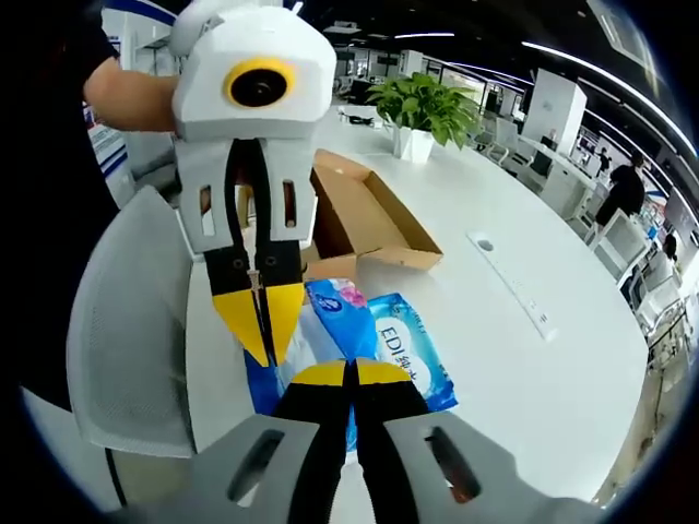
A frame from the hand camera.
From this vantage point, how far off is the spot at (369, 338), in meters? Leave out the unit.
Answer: 0.141
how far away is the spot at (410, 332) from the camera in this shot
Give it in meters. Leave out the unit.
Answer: 0.271
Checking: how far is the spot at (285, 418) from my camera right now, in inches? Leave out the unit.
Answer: 2.3
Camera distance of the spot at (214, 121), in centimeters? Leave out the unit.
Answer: 7.6
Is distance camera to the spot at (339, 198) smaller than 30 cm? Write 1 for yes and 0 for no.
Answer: 0
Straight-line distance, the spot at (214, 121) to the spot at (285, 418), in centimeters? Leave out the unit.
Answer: 12.0
